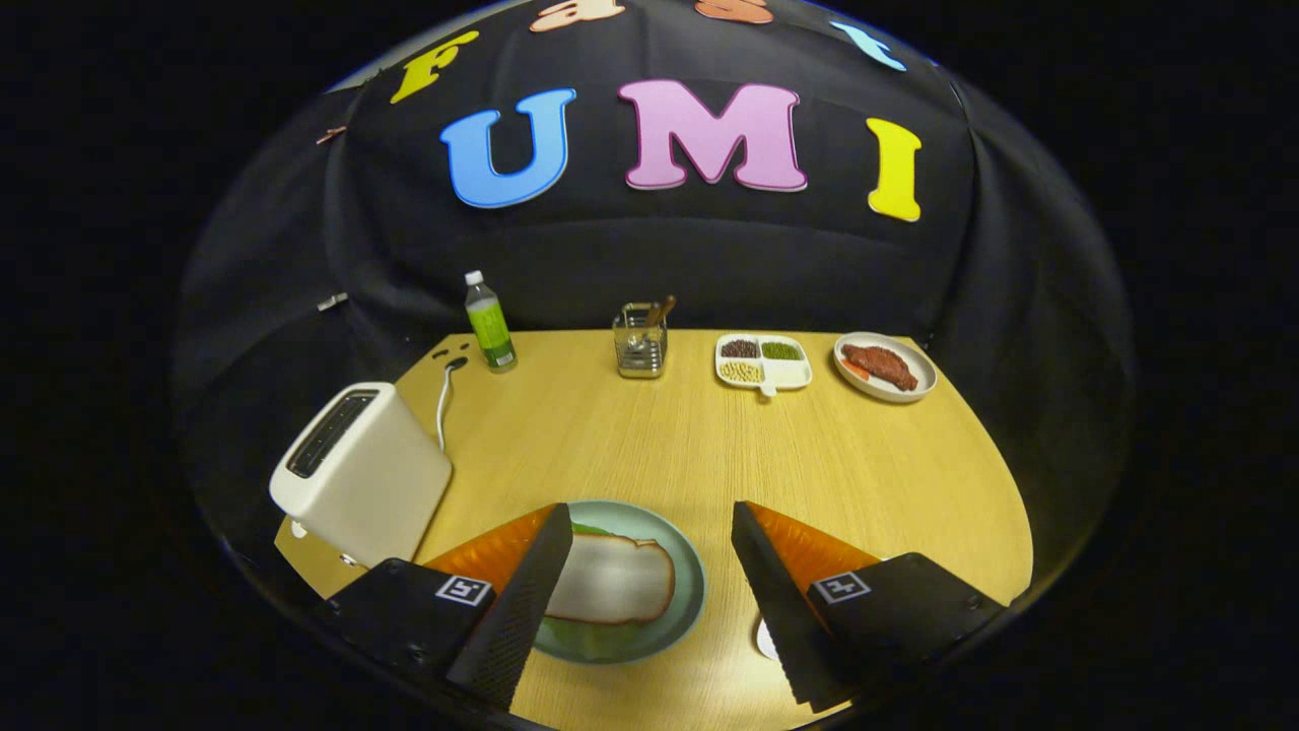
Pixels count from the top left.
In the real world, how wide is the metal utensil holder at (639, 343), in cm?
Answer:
Best guess: 8.2 centimetres.
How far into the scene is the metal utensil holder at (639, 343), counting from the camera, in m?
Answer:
Roughly 0.509 metres from the viewpoint.
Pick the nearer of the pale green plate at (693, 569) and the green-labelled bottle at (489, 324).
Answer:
The pale green plate, by the look of it.
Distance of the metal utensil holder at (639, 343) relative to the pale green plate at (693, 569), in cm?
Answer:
About 36.9 centimetres apart.
